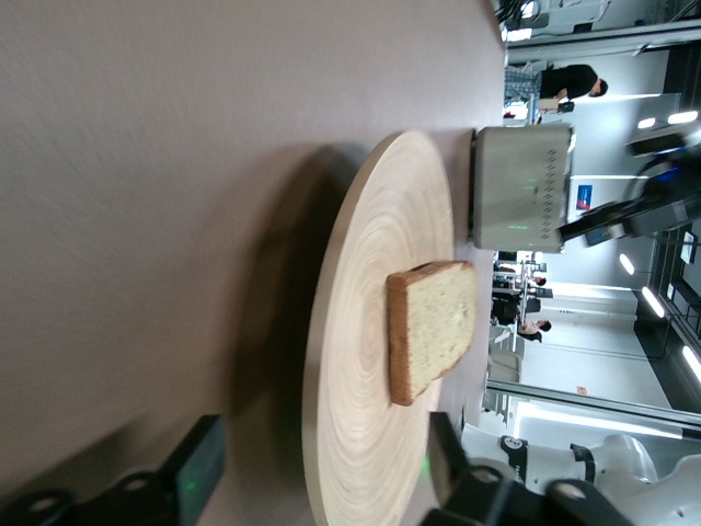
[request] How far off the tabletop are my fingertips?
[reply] Roughly 5.7 cm.
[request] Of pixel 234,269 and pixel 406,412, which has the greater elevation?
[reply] Pixel 406,412.
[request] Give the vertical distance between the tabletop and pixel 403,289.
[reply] Roughly 3.8 cm.
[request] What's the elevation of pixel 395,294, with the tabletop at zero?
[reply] Roughly 3.2 cm.
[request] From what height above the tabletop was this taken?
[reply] Roughly 12.6 cm.
